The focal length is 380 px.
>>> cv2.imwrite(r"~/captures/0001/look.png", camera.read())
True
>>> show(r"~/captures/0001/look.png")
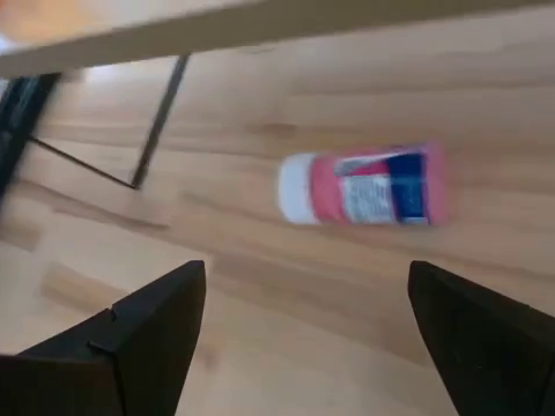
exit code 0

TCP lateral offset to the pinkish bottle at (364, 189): right: 0.03 meters
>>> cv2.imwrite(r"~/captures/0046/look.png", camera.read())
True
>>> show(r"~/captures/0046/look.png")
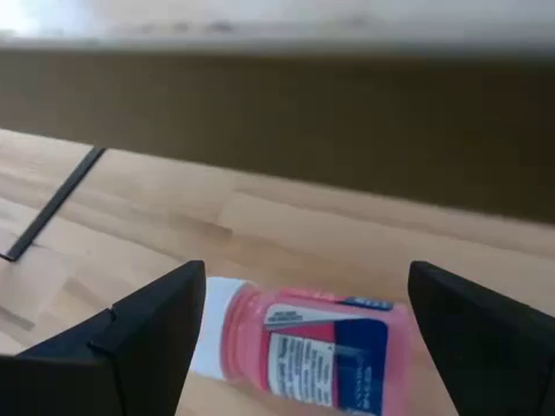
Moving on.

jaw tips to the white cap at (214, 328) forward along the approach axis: 0.02 meters
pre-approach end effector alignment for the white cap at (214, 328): left: 0.03 meters, then down: 0.03 meters
